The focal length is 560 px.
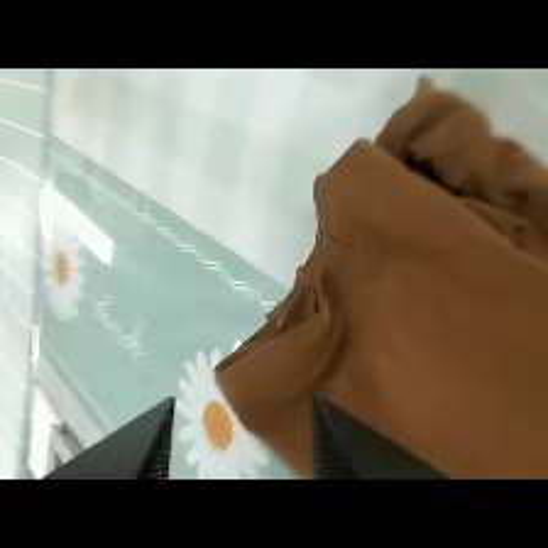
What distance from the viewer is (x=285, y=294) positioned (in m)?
0.351

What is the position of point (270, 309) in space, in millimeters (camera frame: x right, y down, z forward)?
(21, 3, 362)

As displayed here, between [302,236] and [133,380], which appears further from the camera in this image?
[133,380]

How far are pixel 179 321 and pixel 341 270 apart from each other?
19.2 cm

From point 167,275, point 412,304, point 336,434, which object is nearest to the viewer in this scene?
point 336,434

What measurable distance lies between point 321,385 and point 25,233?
1.819 feet

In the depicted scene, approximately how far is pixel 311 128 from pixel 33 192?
1.579 ft

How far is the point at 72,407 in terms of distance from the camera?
2.202ft

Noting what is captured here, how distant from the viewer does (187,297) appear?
1.448 feet

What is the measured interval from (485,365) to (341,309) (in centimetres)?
7.8

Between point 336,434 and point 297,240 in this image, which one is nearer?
point 336,434

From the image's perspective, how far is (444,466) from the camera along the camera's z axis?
267 millimetres

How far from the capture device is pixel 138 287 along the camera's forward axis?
50.4 cm

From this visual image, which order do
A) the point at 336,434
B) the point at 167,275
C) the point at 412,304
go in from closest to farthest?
the point at 336,434
the point at 412,304
the point at 167,275

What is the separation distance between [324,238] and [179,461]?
0.877 feet

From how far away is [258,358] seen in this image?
0.308 metres

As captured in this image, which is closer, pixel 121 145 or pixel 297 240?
pixel 297 240

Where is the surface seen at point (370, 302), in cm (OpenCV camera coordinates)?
(6.8, -0.1, 28.7)

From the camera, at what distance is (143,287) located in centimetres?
49.7

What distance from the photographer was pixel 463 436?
10.21 inches

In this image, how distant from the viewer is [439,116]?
0.809ft

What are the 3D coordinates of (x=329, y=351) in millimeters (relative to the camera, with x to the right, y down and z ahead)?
(49, 25, 302)

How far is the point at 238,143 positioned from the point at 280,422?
183mm
